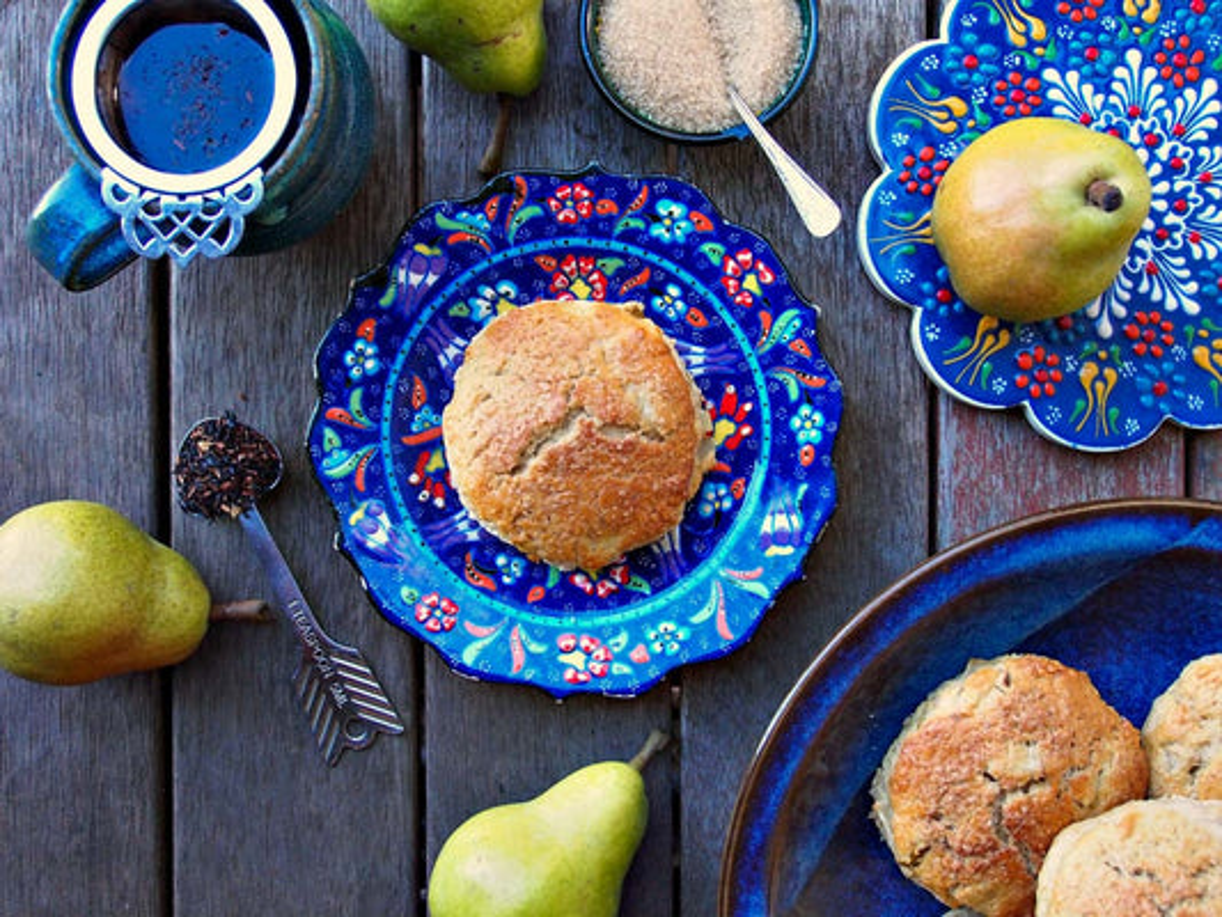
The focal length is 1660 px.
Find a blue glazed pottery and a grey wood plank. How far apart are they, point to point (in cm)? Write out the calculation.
Blue glazed pottery: at (718, 356), depth: about 54.6 cm
Grey wood plank: at (1035, 471), depth: about 55.2 cm
Gap in the image plane: about 11.2 cm
Depth gap = 55.2 - 54.6 = 0.6 cm
Straight-line distance = sqrt(gap in the image plane^2 + depth gap^2) = sqrt(11.2^2 + 0.6^2) = 11.2 cm
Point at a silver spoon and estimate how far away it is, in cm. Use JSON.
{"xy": [322, 663], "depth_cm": 55.1}
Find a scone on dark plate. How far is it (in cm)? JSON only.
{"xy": [576, 432], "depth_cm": 52.0}
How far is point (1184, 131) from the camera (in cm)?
54.8
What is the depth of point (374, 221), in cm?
55.3
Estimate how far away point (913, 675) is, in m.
0.52
